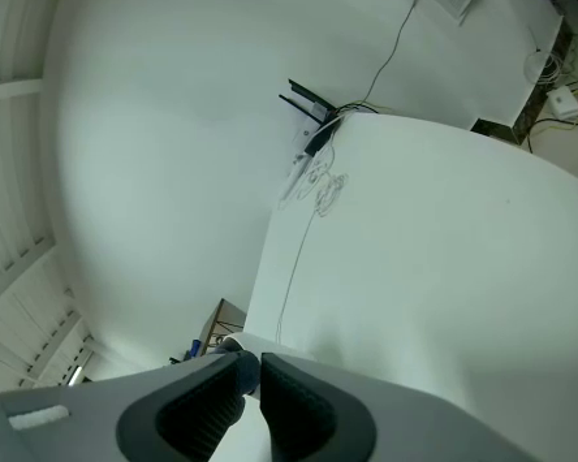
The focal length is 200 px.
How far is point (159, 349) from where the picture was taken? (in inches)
Maybe 83 in.
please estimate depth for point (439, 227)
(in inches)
Approximately 6 in.
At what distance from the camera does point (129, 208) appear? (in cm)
Close to 111 cm.
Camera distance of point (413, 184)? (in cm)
22 cm.
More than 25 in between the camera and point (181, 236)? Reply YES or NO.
YES.
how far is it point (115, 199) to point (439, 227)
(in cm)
Straight line: 163 cm.
